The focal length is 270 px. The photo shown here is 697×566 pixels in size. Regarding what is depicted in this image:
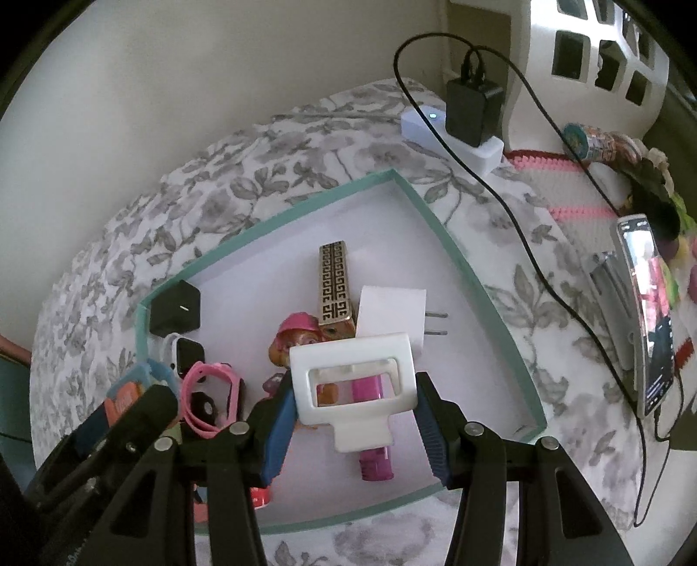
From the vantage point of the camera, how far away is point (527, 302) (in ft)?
0.577

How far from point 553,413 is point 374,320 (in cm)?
15.0

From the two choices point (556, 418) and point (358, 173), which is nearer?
point (556, 418)

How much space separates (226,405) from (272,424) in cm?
13.7

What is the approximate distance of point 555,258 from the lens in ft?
0.600

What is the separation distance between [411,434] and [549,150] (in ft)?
1.207

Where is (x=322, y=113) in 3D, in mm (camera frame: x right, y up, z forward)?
(-46, 290, 323)

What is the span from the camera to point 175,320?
0.201 metres

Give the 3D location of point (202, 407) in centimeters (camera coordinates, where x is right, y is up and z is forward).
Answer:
(-11.1, -7.4, 16.5)

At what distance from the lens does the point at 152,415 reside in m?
0.087

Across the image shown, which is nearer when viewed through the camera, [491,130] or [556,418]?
[556,418]

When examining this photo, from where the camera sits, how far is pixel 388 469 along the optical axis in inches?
5.71

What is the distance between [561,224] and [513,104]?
5.70 inches

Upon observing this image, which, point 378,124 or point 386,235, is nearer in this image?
point 386,235

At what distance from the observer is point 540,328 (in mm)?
167

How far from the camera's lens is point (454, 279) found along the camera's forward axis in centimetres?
19.0

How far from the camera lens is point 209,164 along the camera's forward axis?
33.6cm

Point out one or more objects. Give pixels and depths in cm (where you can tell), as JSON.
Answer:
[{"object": "pink tube", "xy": [377, 466], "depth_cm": 14.5}, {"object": "clip", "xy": [354, 383]}]
